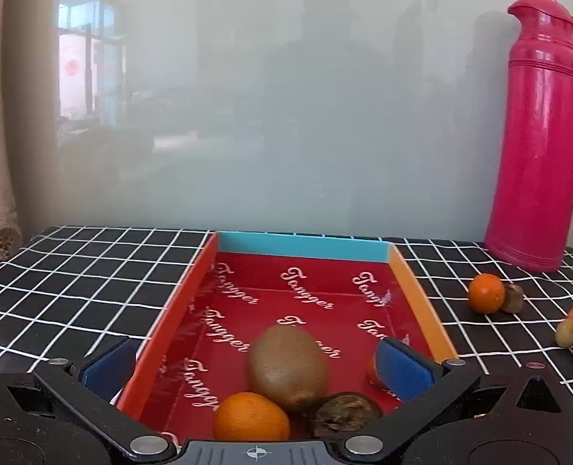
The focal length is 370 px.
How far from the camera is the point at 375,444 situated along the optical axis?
6.0 centimetres

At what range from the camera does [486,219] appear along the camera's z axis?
0.535 meters

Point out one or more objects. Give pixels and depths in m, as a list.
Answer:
- dark shrivelled fruit (345, 415): 0.174 m
- red box (301, 290): 0.353 m
- kiwi (287, 367): 0.194 m

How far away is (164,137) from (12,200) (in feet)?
0.945

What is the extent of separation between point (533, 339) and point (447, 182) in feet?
0.970

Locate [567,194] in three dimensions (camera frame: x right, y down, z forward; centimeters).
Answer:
(39.1, -5.8, 39.4)

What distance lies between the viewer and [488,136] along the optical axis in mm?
493

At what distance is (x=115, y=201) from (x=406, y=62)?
492mm

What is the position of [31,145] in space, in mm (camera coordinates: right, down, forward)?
(-432, -157, 505)

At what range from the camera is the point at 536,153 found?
39.5cm

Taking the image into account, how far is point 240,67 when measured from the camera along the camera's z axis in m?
0.475

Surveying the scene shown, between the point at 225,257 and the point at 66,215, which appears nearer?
the point at 225,257

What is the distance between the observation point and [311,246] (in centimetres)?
34.1

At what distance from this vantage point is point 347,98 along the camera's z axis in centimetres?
48.7

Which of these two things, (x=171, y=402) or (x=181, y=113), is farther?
(x=181, y=113)

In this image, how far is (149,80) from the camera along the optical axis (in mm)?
479

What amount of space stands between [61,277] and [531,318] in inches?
20.09

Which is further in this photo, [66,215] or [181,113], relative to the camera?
[66,215]
